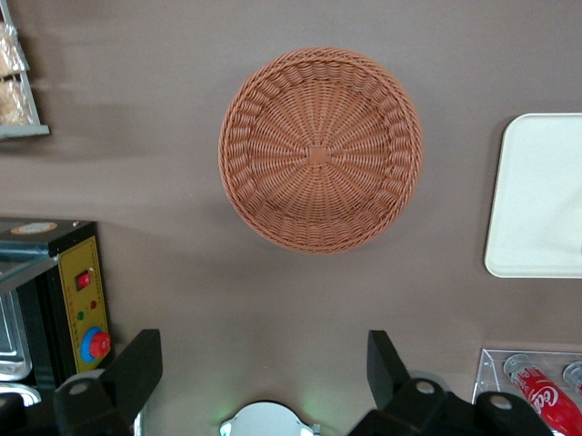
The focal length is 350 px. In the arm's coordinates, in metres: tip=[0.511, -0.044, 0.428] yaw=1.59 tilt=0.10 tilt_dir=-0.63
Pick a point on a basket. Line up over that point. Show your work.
Basket: at (322, 136)
Going straight down, the gripper lands at: (300, 191)
Gap right in the picture ≈ 0.035 m
Gap up in the picture ≈ 0.085 m
Picture right, in the arm's axes = (cos(yaw), sin(yaw)) = (cos(1.59), sin(1.59)) = (-0.019, 1.000)
Picture up, in the arm's axes = (-sin(yaw), cos(yaw)) = (-1.000, -0.019)
Move = gap right · picture right + gap up · picture up = 0.035 · (-0.019, 1.000) + 0.085 · (-1.000, -0.019) = (-0.086, 0.033) m
Target = tip + move = (0.511, -0.044) + (-0.086, 0.033) = (0.425, -0.011) m
Distance to move = √((-0.086)² + 0.033²) = 0.092 m
Lined up before the move (within 0.02 m)? 0.092 ≥ 0.02, so no
